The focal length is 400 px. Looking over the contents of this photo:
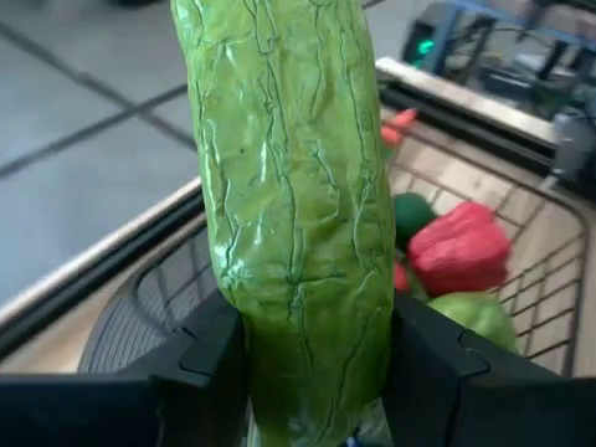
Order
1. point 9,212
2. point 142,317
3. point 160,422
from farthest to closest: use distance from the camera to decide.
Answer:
point 9,212
point 142,317
point 160,422

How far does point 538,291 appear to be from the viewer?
0.429 m

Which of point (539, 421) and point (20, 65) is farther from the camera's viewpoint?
point (20, 65)

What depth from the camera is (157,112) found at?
1.984 m

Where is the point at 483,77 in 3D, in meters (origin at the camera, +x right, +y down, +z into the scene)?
(1.144, -0.903, 2.534)

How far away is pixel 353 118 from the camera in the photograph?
8.1cm

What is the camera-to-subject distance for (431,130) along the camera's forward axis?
2.054 feet

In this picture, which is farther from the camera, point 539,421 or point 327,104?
point 327,104

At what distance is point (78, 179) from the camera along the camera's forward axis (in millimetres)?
1578

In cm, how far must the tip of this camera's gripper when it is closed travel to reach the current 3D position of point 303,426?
3.4

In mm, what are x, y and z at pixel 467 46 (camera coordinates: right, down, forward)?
(1031, -1081, 2498)

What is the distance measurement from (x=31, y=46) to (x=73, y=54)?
251 mm

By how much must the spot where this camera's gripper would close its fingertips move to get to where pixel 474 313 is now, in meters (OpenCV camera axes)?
(0.106, 0.037, 0.148)

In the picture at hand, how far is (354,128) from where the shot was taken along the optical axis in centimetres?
8.1

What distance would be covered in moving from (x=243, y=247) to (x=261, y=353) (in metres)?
0.022

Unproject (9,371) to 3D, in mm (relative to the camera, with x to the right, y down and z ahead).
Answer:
(-213, 109, 282)

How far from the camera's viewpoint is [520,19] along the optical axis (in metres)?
1.389

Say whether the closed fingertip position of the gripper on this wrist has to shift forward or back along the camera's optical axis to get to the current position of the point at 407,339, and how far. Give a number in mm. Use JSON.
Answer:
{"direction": "back", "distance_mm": 33}

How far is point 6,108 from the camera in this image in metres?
1.811

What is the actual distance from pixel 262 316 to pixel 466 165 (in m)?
0.560

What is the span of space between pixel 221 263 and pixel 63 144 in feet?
6.381

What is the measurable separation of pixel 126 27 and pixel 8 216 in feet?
5.758

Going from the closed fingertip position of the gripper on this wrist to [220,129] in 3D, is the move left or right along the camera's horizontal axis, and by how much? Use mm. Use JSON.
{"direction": "left", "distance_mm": 21}

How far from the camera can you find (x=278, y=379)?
83 mm

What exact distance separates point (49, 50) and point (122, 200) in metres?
1.375

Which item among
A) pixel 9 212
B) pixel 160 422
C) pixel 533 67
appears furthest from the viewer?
pixel 533 67
